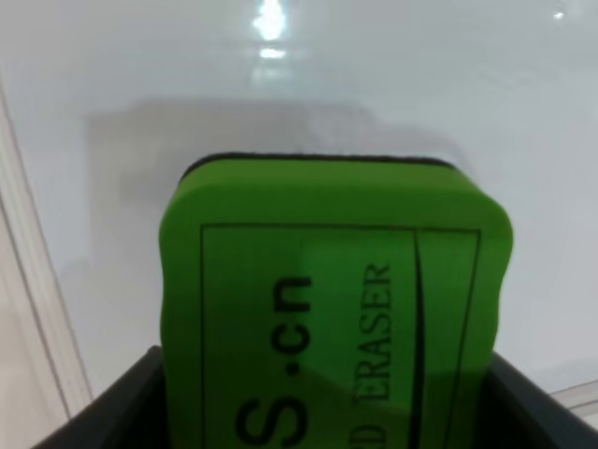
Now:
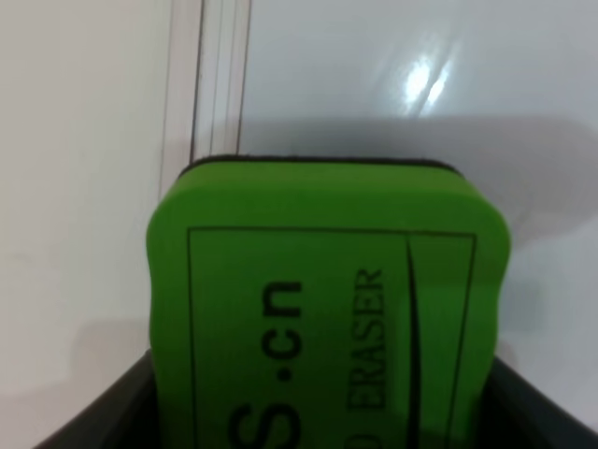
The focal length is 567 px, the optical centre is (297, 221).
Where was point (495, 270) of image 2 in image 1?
moved
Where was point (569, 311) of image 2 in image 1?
hidden
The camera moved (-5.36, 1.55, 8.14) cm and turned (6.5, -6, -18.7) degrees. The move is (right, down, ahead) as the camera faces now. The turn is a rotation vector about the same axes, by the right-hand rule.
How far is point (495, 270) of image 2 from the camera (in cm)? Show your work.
Same point in image 1: it moved, so can't triangulate
Depth by eye ~ 8.9 cm
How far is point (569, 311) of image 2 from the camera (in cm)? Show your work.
Same point in image 1: hidden, so can't triangulate
Depth by eye ~ 14.7 cm
